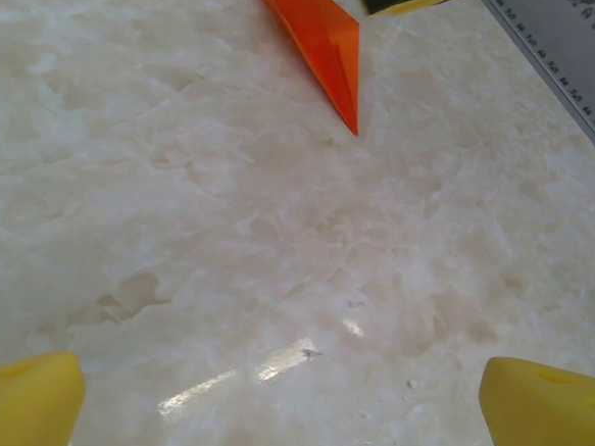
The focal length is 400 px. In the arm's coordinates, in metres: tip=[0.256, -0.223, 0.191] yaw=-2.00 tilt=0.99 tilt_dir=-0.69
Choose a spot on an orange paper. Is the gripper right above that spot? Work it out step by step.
Orange paper: at (325, 33)
Spot straight below the gripper: (176, 413)
Error right in the picture: about 0.100 m
Error up in the picture: about 0.347 m
Picture right, in the arm's axes = (cos(yaw), sin(yaw)) = (cos(-2.00), sin(-2.00)) = (-0.416, -0.909)
Picture up, in the arm's axes = (-sin(yaw), cos(yaw)) = (0.909, -0.416)
Move = error right * picture right + error up * picture up = 0.100 * (-0.416, -0.909) + 0.347 * (0.909, -0.416) = (0.274, -0.235) m
Target = tip + move = (0.256, -0.223) + (0.274, -0.235) = (0.530, -0.458) m
Distance to move = sqrt(0.274^2 + (-0.235)^2) = 0.361 m
Lined up (within 0.02 m)? 0.361 >= 0.02, so no
